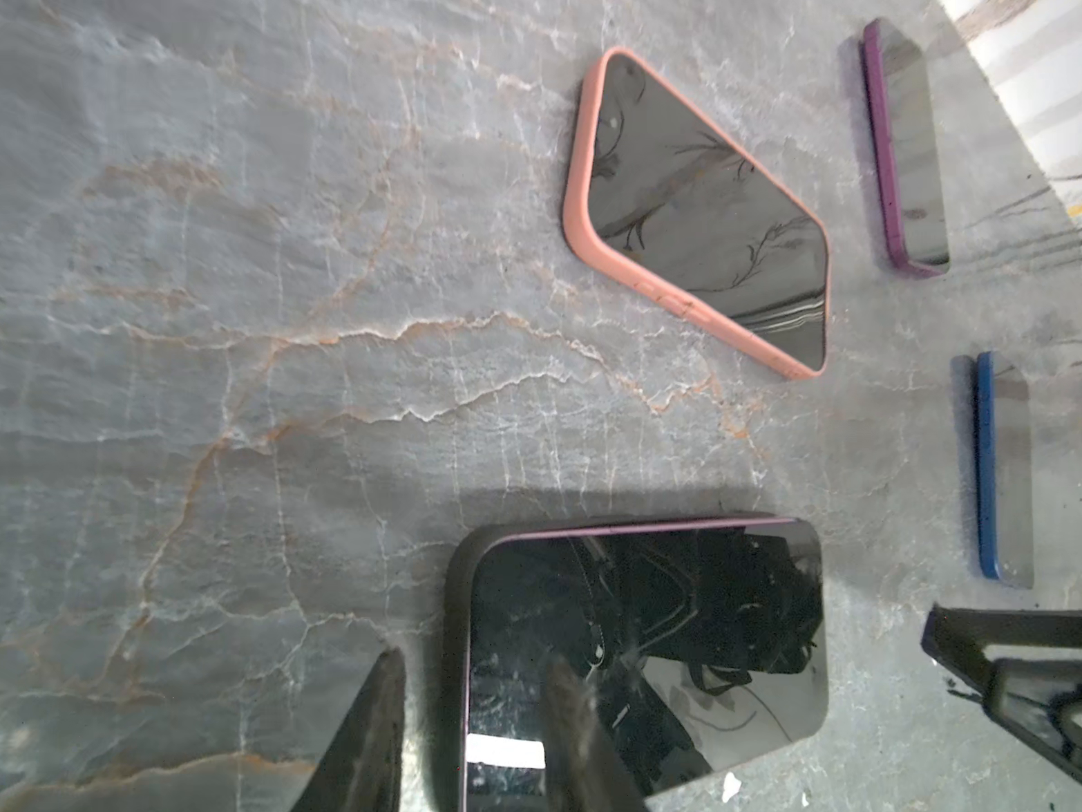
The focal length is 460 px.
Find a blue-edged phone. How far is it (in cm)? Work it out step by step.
Pixel: (1000, 384)
Opposite edges: (1001, 355), (1006, 583)
Size in pixels = √((1006 - 1001)² + (583 - 355)²) = 228 px
Real size ≈ 14.8 cm
Depth = focal length · real size / size in pixels = 460 · 14.8 / 228 = 29.9 cm
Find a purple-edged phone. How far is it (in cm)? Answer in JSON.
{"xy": [677, 609], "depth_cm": 14.5}
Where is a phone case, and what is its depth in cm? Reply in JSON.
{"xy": [594, 251], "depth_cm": 14.8}
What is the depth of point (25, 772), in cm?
8.1
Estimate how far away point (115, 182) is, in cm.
9.7
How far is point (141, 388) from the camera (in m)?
0.095
